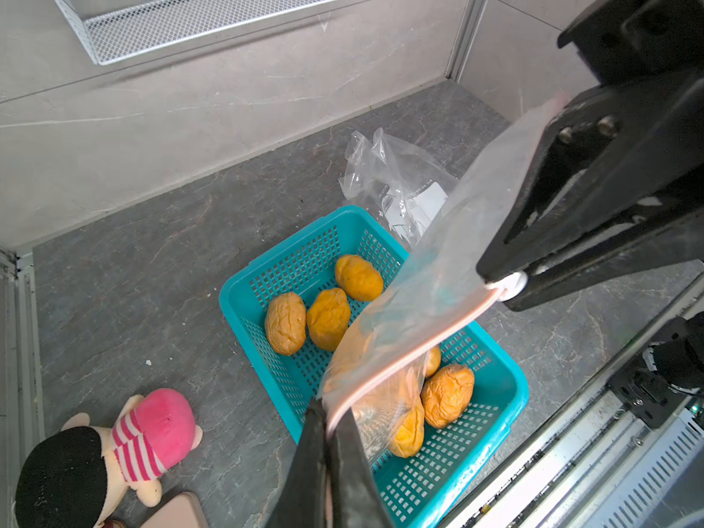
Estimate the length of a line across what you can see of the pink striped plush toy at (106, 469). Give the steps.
Real span ≈ 11.8 cm
Edge pixels: (85, 413), (119, 502)
Apparent span = √((119 − 85)² + (502 − 413)²) = 95 px
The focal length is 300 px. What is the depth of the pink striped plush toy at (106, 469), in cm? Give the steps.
Distance from the camera = focal length × real span / apparent span = 300 × 11.8 / 95 = 37.3 cm
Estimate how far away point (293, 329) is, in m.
0.446
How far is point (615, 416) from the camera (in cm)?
44.1
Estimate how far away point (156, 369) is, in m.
0.463
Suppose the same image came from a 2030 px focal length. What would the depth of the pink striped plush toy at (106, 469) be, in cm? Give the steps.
Distance from the camera = focal length × real span / apparent span = 2030 × 11.8 / 95 = 252.1 cm
